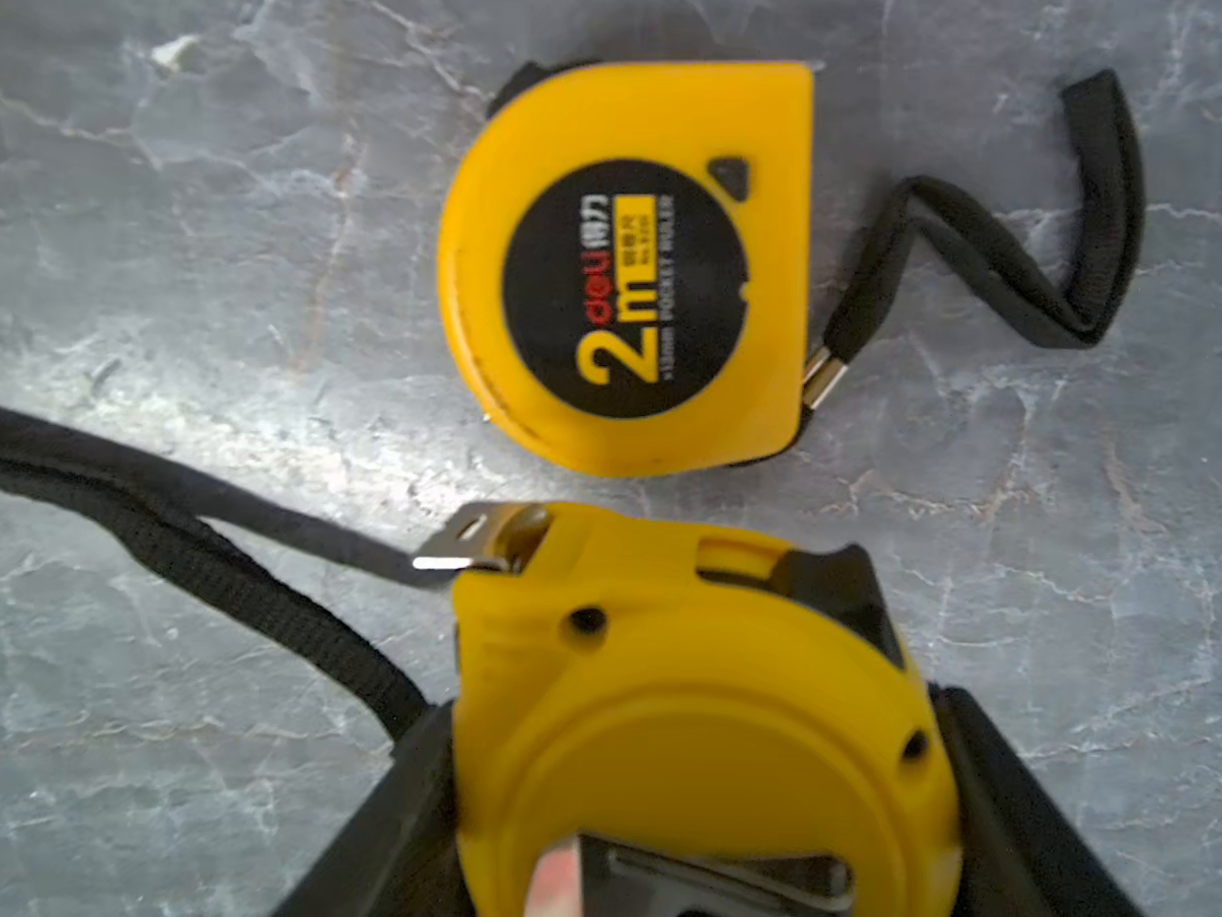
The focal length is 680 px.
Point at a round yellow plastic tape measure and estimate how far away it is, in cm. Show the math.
Location: (622, 245)
Opposite edges: (438, 268), (806, 268)
Size in the image = 806 − 438 = 368 px
Real size ≈ 5.3 cm
Depth = focal length × real size / size in the image = 680 × 5.3 / 368 = 9.8 cm
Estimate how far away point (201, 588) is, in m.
0.133
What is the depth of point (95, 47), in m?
0.106
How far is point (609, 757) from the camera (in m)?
0.069
